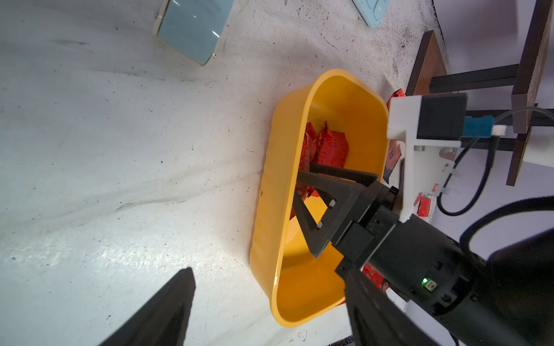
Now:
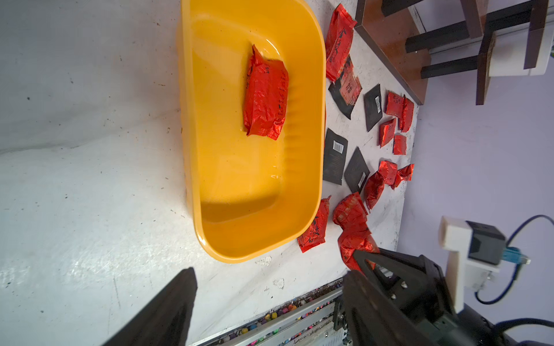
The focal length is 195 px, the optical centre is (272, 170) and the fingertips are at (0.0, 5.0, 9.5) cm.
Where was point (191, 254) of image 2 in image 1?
[240, 301]
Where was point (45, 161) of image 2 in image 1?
[159, 212]
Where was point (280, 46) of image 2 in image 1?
[345, 122]
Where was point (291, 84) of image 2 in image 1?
[349, 154]
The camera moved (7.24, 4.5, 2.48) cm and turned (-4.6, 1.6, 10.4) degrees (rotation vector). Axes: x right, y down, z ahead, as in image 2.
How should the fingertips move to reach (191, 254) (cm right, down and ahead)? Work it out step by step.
Match in image 1: (240, 301)
Lens distortion: small
With the camera's turn undone = (240, 301) rotated by (4.6, -1.6, -10.4) degrees = (258, 284)
Shift in x = 258 − 191 = 67 px
Pixels from centre = 258 − 272 = -14 px
Depth = (focal length × move right − pixels from centre × move ahead) / shift = (195 × 7.24 − (-14) × 2.48) / 67 = (1411.8 − (-34.72)) / 67 = 1446.52 / 67 = 21.6 cm
Right of the camera ≈ -9.0 cm
Down from the camera ≈ 8.7 cm
From the fingertips = (right, down, depth) − fingertips = (-9.0, 8.7, 21.6) − (0.0, 5.0, 9.5) = (-9.0, 3.7, 12.1) cm
Between the fingers? no
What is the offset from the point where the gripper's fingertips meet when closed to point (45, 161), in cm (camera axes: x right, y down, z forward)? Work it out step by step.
Match in image 1: (159, 212)
Lens distortion: small
With the camera's turn undone = (159, 212) rotated by (4.6, -1.6, -10.4) degrees = (162, 217)
Shift in x = 162 − 45 = 117 px
Pixels from centre = 162 − 272 = -110 px
Depth = (focal length × move right − pixels from centre × move ahead) / shift = (195 × 7.24 − (-110) × 2.48) / 117 = (1411.8 − (-272.8)) / 117 = 1684.6 / 117 = 14.4 cm
Right of the camera = (x − centre x) × depth / focal length = (45 − 272) × 14.4 / 195 = -16.8 cm
Down from the camera = (y − centre y) × depth / focal length = (161 − 170) × 14.4 / 195 = -0.7 cm
From the fingertips = (right, down, depth) − fingertips = (-16.8, -0.7, 14.4) − (0.0, 5.0, 9.5) = (-16.8, -5.7, 4.9) cm
Between the fingers? no
